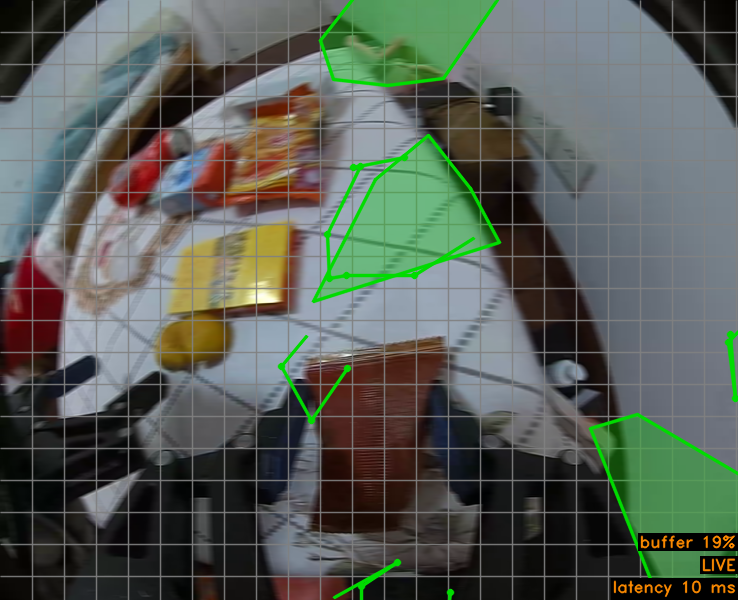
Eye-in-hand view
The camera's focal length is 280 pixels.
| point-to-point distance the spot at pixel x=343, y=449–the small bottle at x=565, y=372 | 16.8 inches |
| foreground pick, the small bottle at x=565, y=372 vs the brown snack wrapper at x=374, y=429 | the brown snack wrapper |
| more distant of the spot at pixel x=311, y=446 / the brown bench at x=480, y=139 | the brown bench at x=480, y=139 |
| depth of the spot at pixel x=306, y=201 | 7.3 inches |
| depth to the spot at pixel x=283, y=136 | 7.4 inches |
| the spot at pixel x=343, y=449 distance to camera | 4.0 inches |
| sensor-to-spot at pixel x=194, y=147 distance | 9.7 inches |
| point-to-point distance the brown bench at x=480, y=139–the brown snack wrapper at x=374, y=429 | 21.8 inches |
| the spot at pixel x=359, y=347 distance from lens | 5.8 inches |
